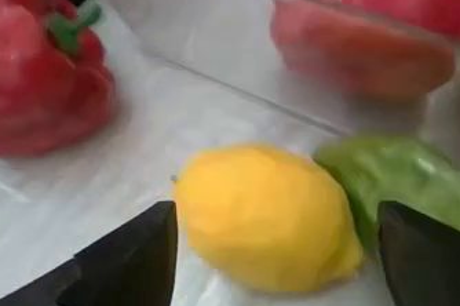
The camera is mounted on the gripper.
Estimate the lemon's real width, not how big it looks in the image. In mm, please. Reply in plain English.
About 56 mm.
